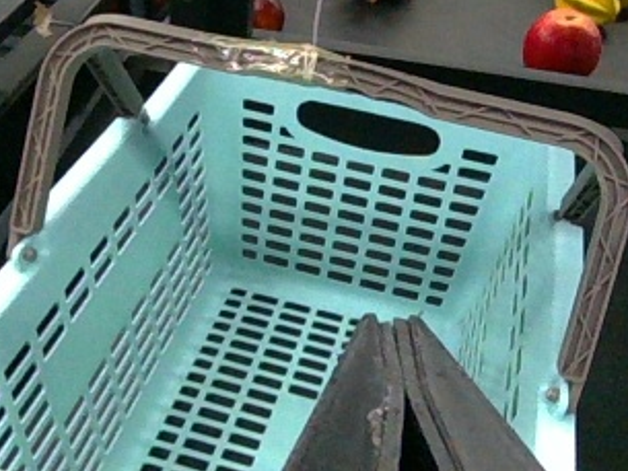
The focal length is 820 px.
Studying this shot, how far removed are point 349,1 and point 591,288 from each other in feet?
2.908

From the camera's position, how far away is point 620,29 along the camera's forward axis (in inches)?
47.03

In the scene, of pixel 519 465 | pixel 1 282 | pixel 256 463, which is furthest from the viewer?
pixel 256 463

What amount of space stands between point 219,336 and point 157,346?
0.060m

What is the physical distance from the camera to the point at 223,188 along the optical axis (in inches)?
25.58

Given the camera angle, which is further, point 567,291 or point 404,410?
point 567,291

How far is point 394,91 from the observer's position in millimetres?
366

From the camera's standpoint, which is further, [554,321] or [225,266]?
[225,266]

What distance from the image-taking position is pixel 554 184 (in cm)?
52.1

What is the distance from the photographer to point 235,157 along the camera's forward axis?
63.4cm

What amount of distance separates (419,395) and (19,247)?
359mm

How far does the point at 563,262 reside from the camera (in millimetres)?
444

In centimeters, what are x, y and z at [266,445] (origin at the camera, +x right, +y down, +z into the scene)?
(-3.3, 14.3, 57.1)

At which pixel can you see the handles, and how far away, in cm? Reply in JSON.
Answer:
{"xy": [305, 64], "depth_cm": 36.4}

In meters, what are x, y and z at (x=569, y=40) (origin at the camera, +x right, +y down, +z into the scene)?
(0.317, -0.244, 1.012)

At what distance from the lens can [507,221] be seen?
0.598m

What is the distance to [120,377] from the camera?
540 millimetres

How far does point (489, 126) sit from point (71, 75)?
199 mm
